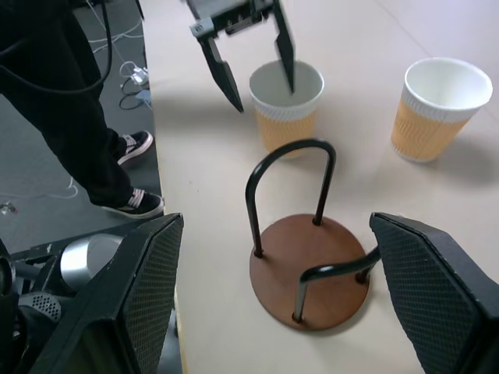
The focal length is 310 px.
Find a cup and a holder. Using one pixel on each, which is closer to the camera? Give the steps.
Cup: at (446, 89), depth: about 30.1 cm
Holder: at (290, 273), depth: about 27.0 cm
Depths: 27.0 < 30.1
Closer to the camera: holder
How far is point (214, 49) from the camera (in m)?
0.281
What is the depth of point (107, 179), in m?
1.058
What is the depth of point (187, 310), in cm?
26.7
